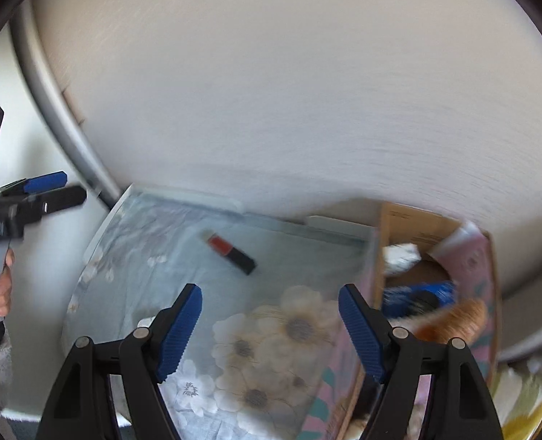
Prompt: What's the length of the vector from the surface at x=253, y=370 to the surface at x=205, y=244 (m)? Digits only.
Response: 0.210

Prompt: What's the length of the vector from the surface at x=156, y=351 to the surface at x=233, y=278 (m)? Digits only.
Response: 0.257

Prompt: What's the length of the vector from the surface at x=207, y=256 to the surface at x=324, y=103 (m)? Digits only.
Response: 0.274

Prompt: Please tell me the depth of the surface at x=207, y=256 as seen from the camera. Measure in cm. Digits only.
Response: 34.0

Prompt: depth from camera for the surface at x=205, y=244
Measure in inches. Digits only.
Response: 13.9

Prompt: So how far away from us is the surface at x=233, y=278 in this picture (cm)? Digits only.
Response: 31.4

